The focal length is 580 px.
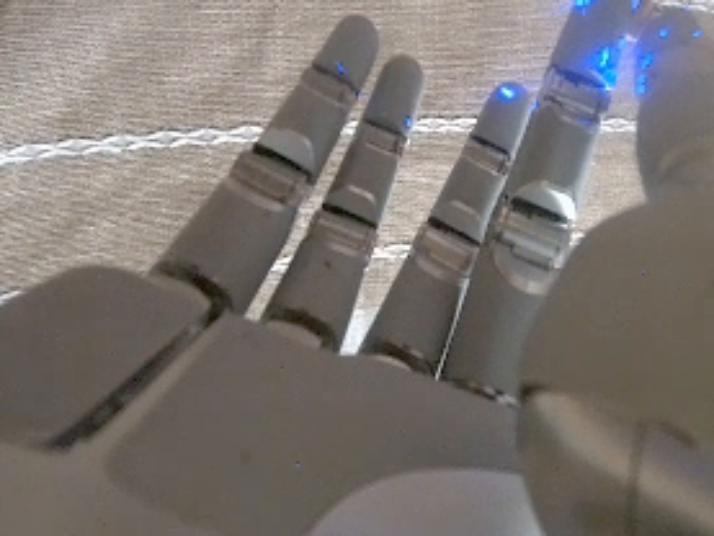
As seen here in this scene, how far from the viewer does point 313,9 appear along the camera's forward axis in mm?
427

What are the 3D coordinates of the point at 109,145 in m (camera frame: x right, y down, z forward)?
(-0.179, -0.086, 0.451)

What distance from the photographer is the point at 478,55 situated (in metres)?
0.46

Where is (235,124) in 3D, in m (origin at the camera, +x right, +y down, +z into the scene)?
(-0.090, -0.103, 0.454)

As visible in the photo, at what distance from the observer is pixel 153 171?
0.46 m

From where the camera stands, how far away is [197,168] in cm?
46.4

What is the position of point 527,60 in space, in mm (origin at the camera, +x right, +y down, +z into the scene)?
(146, -164, 466)

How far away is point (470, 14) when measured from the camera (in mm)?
444

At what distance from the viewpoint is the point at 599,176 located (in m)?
0.52

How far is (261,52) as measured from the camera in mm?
436

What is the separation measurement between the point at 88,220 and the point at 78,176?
33mm

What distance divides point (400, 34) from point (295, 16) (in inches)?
3.23

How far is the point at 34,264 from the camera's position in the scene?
0.48m

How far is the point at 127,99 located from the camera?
0.44 metres
